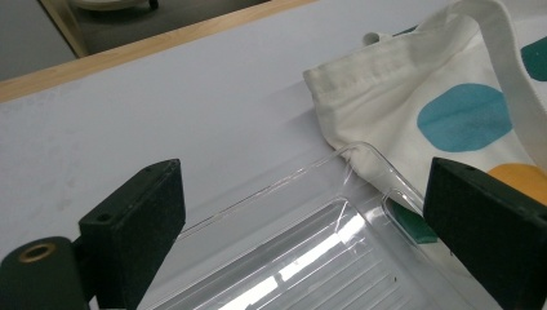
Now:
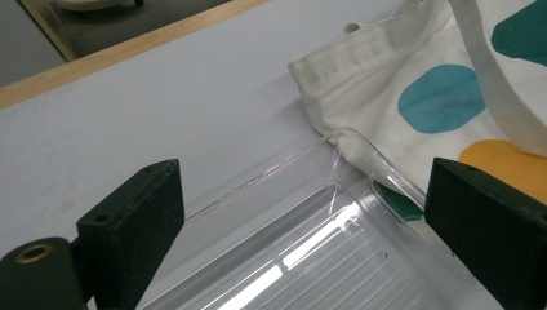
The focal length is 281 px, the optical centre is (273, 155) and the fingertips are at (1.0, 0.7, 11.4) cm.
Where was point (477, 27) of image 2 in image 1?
[508, 48]
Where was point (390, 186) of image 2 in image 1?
[405, 205]
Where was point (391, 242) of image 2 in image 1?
[401, 265]
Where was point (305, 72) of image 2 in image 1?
[321, 81]
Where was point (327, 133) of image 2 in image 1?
[340, 147]
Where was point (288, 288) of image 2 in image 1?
[290, 308]
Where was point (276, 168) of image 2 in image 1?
[286, 180]
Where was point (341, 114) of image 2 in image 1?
[355, 126]
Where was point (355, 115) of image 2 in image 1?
[370, 129]
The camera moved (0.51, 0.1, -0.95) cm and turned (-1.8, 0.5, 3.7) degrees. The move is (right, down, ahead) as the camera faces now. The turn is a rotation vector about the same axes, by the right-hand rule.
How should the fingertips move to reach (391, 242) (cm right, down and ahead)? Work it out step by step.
Same point in image 1: (401, 265)
Lens distortion: small
Corrected for the turn = (401, 265) rotated by (1.8, -0.5, -3.7) degrees = (403, 246)
Parallax in x = 403 - 391 = 12 px
Pixels from centre = 403 - 273 = 130 px
Depth = (focal length * move right - pixels from centre * move ahead) / parallax = (281 * 0.51 - 130 * (-0.95)) / 12 = (143.31 - (-123.5)) / 12 = 266.81 / 12 = 22.2 cm
Right of the camera = (x - centre x) * depth / focal length = (391 - 273) * 22.2 / 281 = 9.3 cm
Down from the camera = (y - centre y) * depth / focal length = (242 - 155) * 22.2 / 281 = 6.9 cm
Offset = (right, down, depth) - fingertips = (9.3, 6.9, 22.2) - (1.0, 0.7, 11.4) = (8.3, 6.2, 10.8) cm
Between the fingers? no
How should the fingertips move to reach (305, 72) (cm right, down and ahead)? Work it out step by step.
Same point in image 1: (321, 81)
Lens distortion: small
Corrected for the turn = (321, 81) rotated by (1.8, -0.5, -3.7) degrees = (314, 69)
Parallax in x = 314 - 305 = 9 px, too small to triangulate
Depth by eye ~ 26.7 cm
Right of the camera = (x - centre x) * depth / focal length = (305 - 273) * 26.7 / 281 = 3.0 cm
Down from the camera = (y - centre y) * depth / focal length = (72 - 155) * 26.7 / 281 = -7.9 cm
Offset = (right, down, depth) - fingertips = (3.0, -7.9, 26.7) - (1.0, 0.7, 11.4) = (2.0, -8.6, 15.3) cm
Between the fingers? no
